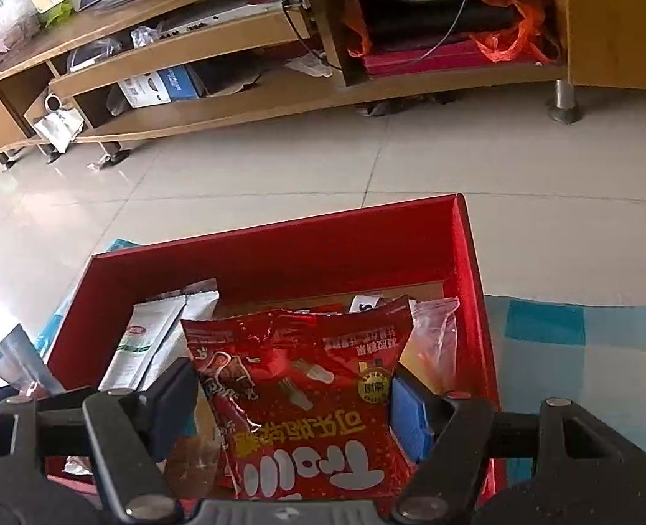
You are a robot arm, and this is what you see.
| the spot at (344, 28) depth from viewpoint | 72.9 cm |
| depth reading for the spot at (521, 212) | 67.4 cm |
| depth to the spot at (120, 122) | 104.3 cm |
| the spot at (388, 23) distance from lens | 71.2 cm |
| camera-to-spot at (30, 129) distance | 125.2 cm |
